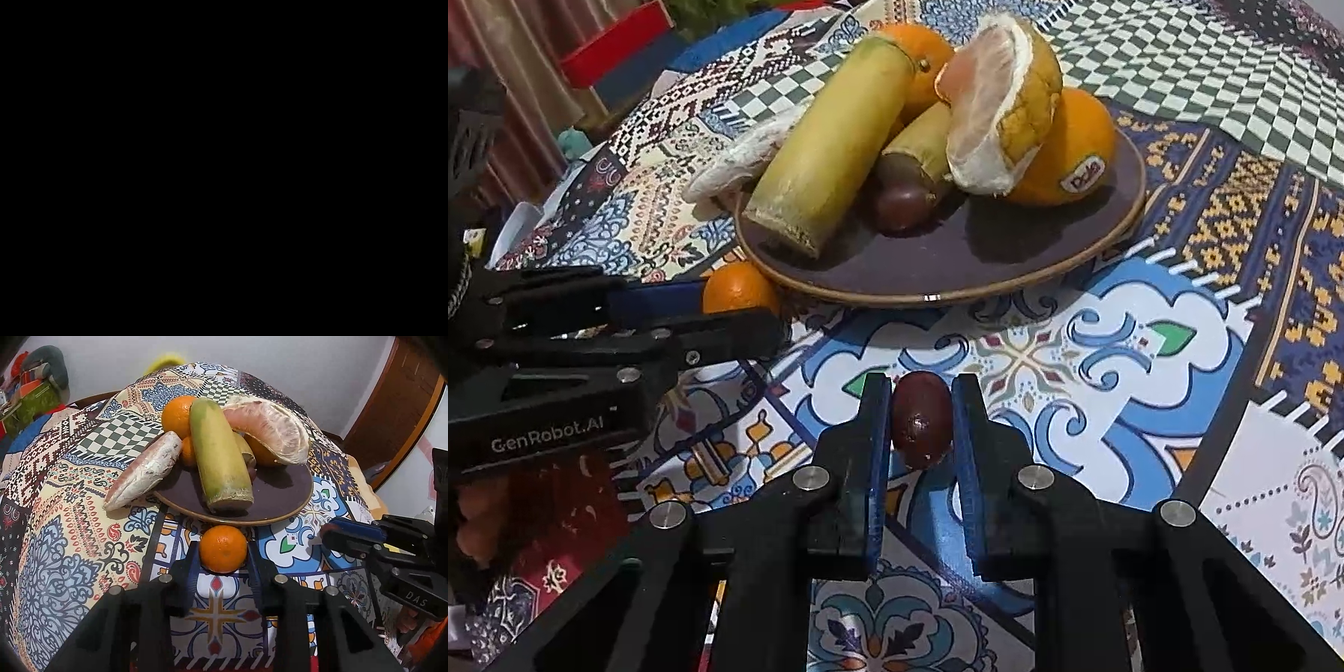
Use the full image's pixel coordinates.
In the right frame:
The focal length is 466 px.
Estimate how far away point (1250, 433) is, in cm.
11.0
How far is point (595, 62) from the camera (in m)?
0.793
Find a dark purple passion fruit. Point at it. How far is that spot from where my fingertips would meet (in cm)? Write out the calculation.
Where the fingertips would meet: at (919, 405), depth ≈ 12.9 cm
Dark purple passion fruit: at (922, 418), depth ≈ 11.1 cm
Ahead = object depth - fingertip depth = 11.1 - 12.9 = -1.8 cm
Right of the fingertips ≈ 0.1 cm
Down from the fingertips ≈ -0.2 cm
Total distance = √(ahead² + right² + down²) = √((-1.8)² + 0.1² + (-0.2)²) = 1.8 cm
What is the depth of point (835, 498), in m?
0.075
